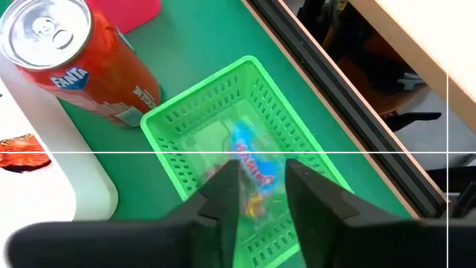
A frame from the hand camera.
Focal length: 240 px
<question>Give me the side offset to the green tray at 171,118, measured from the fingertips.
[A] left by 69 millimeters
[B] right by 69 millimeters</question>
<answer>[A]</answer>
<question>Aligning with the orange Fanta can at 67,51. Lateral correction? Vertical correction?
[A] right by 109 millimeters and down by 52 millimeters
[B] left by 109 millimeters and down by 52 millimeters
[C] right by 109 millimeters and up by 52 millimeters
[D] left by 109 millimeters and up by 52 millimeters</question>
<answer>[D]</answer>
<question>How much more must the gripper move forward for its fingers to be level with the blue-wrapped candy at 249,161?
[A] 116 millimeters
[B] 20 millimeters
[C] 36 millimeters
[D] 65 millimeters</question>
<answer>[A]</answer>
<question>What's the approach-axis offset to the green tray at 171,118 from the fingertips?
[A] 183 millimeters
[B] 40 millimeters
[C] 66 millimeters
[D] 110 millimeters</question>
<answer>[D]</answer>
